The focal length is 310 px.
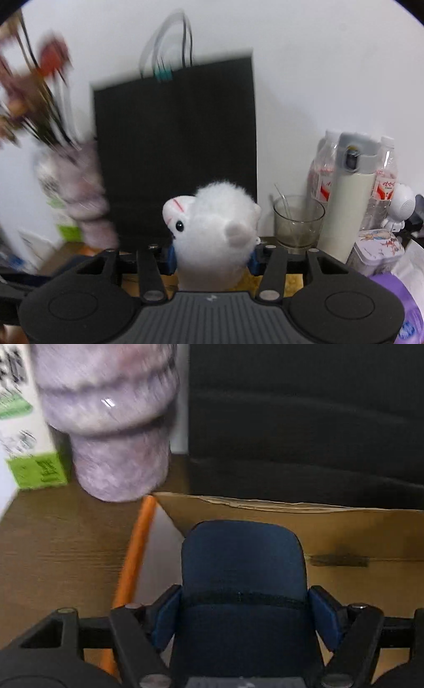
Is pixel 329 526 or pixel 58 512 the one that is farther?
pixel 58 512

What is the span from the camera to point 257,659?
0.337 feet

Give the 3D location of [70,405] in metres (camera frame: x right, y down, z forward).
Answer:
(-0.115, -0.086, 0.218)

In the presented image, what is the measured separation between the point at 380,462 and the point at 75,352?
0.860 ft

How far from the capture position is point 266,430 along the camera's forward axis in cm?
23.5

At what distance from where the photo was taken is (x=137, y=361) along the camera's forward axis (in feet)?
0.680

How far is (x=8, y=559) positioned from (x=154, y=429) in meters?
0.197

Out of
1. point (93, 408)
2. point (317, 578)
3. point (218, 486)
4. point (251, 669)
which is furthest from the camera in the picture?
point (218, 486)

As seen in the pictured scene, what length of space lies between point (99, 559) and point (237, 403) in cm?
17.8

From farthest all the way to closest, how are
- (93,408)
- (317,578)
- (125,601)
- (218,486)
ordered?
(218,486), (317,578), (93,408), (125,601)

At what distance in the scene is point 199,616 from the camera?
0.384ft

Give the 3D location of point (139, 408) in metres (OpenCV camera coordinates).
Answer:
(-0.060, -0.085, 0.234)

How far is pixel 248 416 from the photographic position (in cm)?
22.9

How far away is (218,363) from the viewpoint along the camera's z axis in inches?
7.89

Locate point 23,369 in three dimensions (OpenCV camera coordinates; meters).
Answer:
(-0.178, -0.133, 0.225)

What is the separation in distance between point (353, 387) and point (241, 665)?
20.0 cm

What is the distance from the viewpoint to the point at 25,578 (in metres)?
0.251

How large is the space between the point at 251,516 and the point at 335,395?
0.112 m

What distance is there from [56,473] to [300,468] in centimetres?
26.2

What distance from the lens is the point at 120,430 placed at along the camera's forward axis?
247mm

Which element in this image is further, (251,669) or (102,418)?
(102,418)

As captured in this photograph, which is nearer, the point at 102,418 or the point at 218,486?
the point at 102,418

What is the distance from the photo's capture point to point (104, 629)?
91mm
